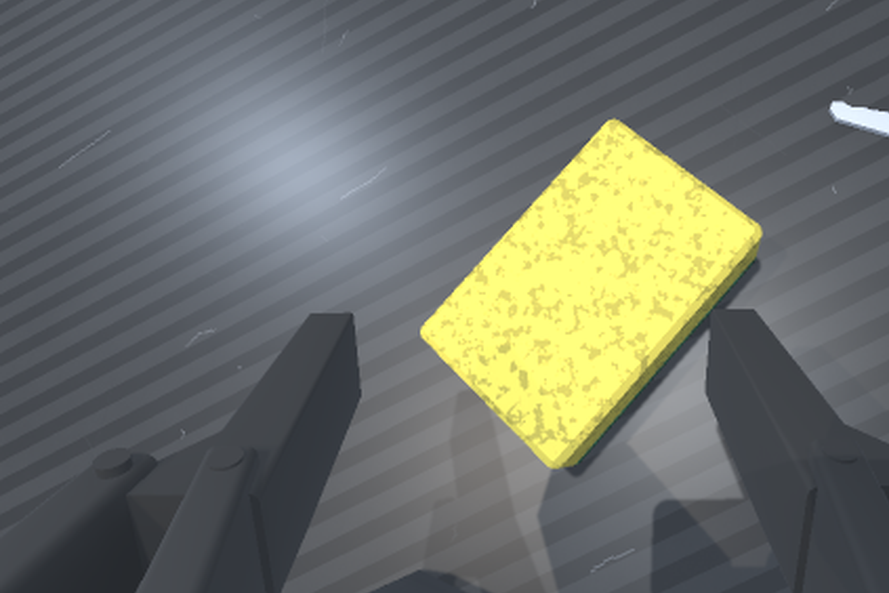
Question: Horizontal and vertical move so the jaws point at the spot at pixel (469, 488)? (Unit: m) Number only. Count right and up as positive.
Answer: -0.020, -0.076

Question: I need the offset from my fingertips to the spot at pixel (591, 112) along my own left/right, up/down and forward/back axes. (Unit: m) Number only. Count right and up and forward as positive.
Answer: 0.021, 0.029, 0.116

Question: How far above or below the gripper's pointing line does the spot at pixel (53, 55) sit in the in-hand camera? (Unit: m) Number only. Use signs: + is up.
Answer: 0.040

